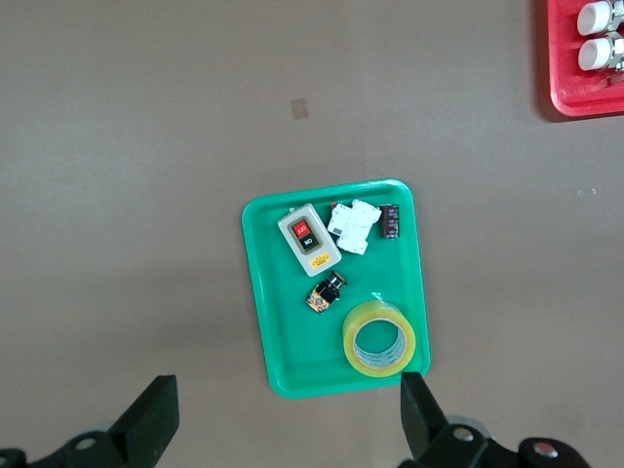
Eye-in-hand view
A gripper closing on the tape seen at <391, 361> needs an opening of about 11.1 cm.
